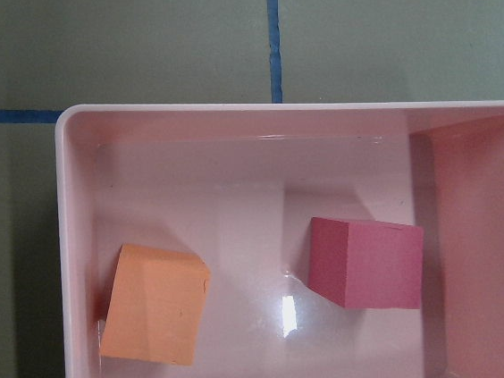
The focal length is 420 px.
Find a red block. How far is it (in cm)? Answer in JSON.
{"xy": [365, 262], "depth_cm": 30.1}
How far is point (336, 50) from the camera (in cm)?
37.5
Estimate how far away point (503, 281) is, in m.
0.326
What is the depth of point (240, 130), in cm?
31.1
